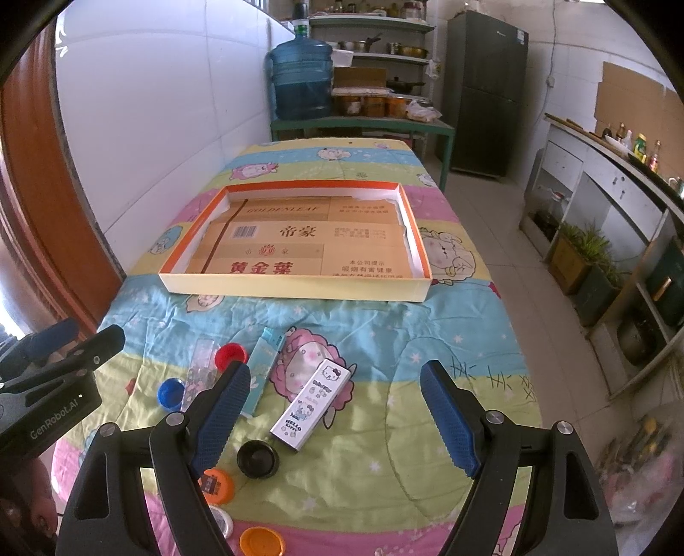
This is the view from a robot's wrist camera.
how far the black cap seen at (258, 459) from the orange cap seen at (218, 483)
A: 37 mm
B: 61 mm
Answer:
A: 37 mm
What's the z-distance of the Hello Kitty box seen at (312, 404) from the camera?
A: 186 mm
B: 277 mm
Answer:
A: 186 mm
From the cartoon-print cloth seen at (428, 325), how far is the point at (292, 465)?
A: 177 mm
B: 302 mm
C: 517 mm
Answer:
A: 177 mm
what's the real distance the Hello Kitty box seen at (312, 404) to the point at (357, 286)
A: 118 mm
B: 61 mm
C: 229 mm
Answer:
A: 118 mm
